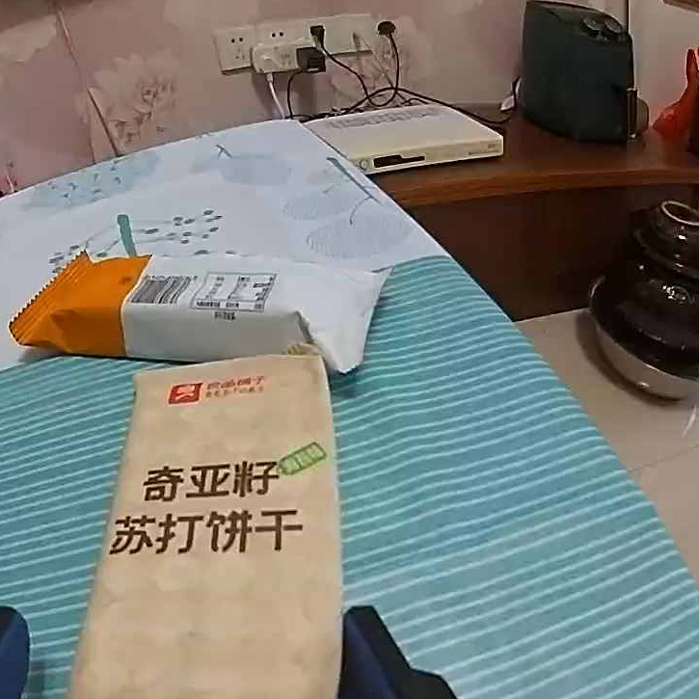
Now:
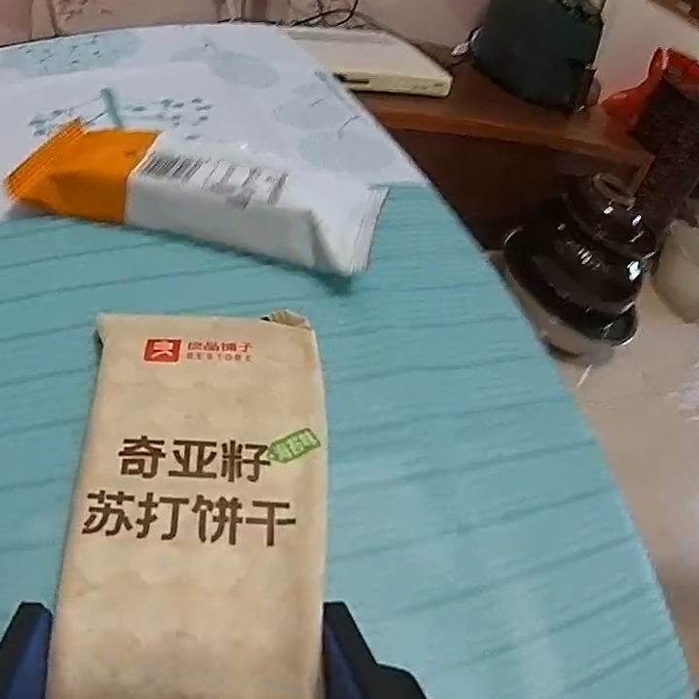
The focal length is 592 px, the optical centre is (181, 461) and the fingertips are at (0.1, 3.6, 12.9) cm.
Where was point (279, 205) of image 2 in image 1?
[266, 311]
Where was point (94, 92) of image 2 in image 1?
[111, 219]
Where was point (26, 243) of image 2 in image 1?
[36, 384]
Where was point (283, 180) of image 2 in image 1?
[271, 282]
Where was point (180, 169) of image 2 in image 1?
[170, 290]
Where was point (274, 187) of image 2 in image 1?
[261, 292]
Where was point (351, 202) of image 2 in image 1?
[350, 292]
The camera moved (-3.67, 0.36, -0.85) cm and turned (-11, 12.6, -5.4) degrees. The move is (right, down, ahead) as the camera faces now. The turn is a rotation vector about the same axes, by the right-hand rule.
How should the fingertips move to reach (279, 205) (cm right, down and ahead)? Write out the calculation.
Match in image 1: (266, 311)
Lens distortion: noticeable, but triangulation still works here
Corrected for the turn = (266, 311) rotated by (11, -12.6, 5.4) degrees = (156, 187)
Shift in x = 156 - 279 = -123 px
Pixels from centre = 156 - 181 = -25 px
Depth = (focal length × move right - pixels from centre × move ahead) / shift = (592 × (-3.67) - (-25) × (-0.85)) / (-123) = (-2172.64 - 21.25) / (-123) = -2193.89 / (-123) = 17.8 cm
Right of the camera ≈ 3.2 cm
Down from the camera ≈ -8.3 cm
From the fingertips = (right, down, depth) - fingertips = (3.2, -8.3, 17.8) - (0.1, 3.6, 12.9) = (3.1, -11.9, 4.9) cm
Would the fingertips close on that exact spot? no
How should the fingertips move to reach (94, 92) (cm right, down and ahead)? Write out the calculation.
Match in image 1: (111, 219)
Lens distortion: too large to triangulate
Depth by eye ≈ 25.2 cm
Right of the camera ≈ -4.4 cm
Down from the camera ≈ -18.5 cm
From the fingertips = (right, down, depth) - fingertips = (-4.4, -18.5, 25.2) - (0.1, 3.6, 12.9) = (-4.5, -22.1, 12.3) cm
Would the fingertips close on that exact spot? no
